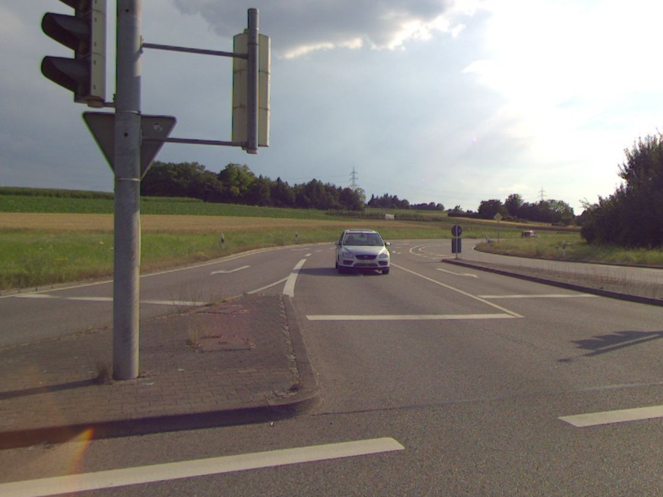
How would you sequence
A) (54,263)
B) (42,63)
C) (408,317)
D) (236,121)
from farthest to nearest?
(54,263) > (408,317) > (236,121) > (42,63)

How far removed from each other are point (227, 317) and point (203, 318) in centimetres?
39

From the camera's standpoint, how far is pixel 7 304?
10.8 metres

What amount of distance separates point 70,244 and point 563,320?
58.6 ft

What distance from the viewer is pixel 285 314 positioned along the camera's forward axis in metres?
9.12

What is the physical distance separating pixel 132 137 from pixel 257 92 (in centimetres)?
132

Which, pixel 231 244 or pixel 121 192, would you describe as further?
pixel 231 244

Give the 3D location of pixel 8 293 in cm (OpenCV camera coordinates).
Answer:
(-657, 86, 1249)

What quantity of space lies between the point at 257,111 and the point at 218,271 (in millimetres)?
12597

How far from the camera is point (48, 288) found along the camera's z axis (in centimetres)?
1347

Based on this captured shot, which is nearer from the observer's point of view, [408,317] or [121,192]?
[121,192]

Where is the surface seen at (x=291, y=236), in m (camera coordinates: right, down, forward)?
(-3.23, -0.98, 49.40)

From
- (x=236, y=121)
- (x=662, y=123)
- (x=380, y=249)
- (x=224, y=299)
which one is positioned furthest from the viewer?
(x=662, y=123)

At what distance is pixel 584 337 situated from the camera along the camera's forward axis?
26.1 ft

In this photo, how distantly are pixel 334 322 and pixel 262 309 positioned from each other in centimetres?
131

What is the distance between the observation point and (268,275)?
17.0m

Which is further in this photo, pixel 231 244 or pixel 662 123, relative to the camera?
pixel 662 123

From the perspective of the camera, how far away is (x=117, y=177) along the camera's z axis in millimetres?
5478

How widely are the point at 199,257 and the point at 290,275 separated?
892cm

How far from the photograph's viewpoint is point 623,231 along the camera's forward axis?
147 feet

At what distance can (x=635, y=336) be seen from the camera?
804 cm

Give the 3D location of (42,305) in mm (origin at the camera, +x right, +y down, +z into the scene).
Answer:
(-5045, 942, 10682)

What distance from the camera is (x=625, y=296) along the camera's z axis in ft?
41.5
